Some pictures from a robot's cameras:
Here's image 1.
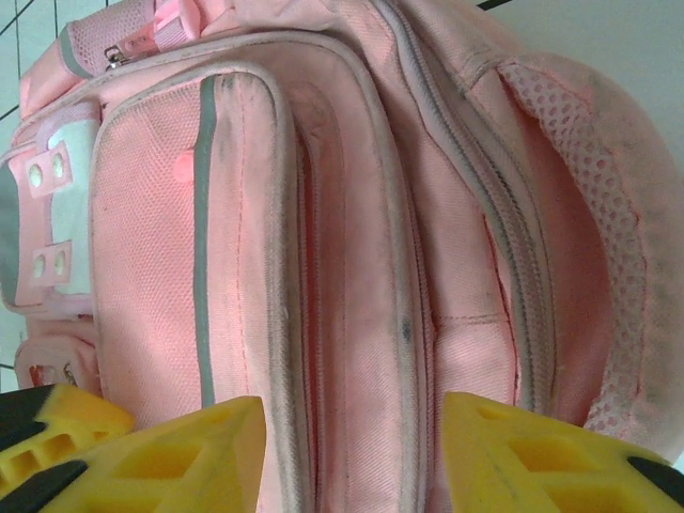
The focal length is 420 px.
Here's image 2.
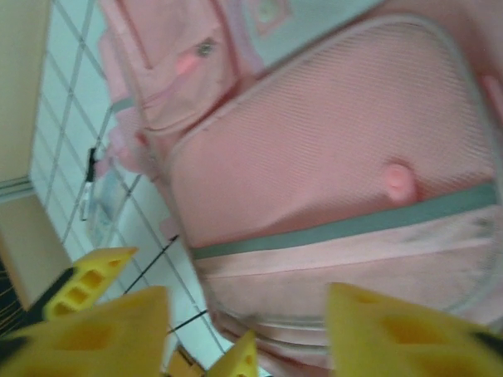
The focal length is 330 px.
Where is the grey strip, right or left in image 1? Left.
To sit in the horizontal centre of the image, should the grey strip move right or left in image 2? Left.
